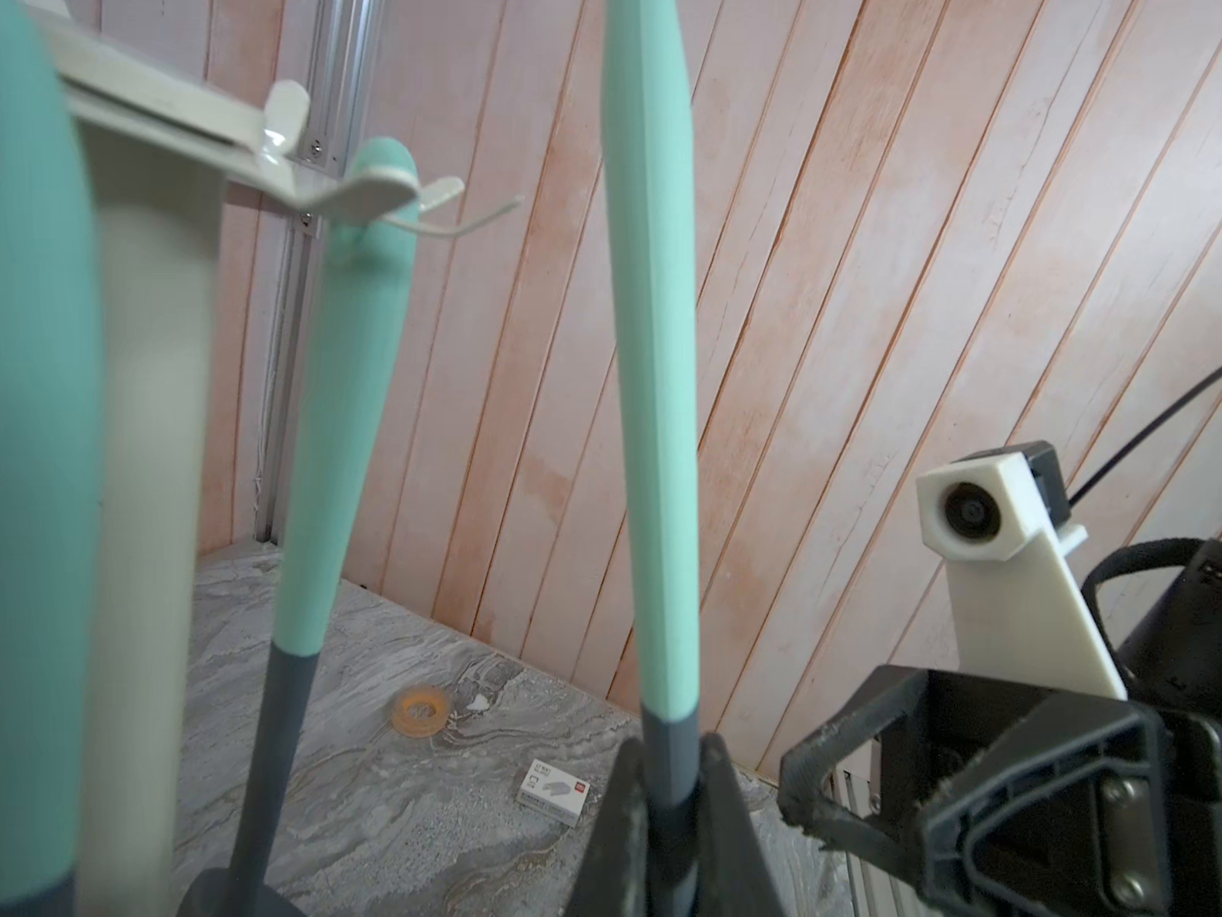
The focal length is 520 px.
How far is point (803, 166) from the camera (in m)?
0.485
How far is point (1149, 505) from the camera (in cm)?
49.6
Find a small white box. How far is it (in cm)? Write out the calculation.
Pixel: (552, 790)
Edges: (524, 779), (583, 806)
Span in the image = √((583 - 524)² + (806 - 779)²) = 65 px
Actual span ≈ 5.4 cm
Depth = focal length · actual span / span in the image = 520 · 5.4 / 65 = 43.2 cm
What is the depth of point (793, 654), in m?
0.587
